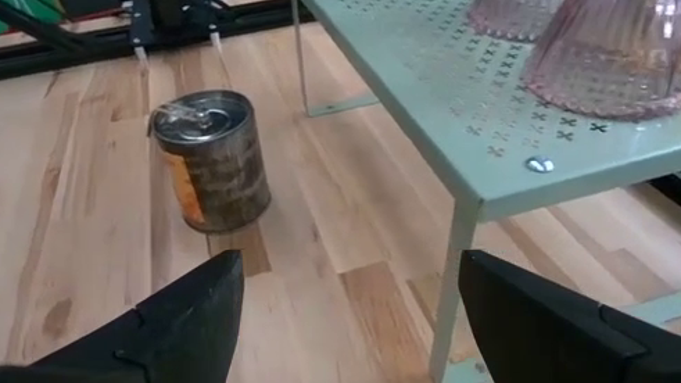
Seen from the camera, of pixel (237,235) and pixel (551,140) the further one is pixel (237,235).
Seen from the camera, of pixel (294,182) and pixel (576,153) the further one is pixel (294,182).
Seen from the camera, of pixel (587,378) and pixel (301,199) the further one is pixel (301,199).
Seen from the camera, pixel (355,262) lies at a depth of 13.0 inches.
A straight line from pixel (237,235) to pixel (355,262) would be 3.8 inches long.
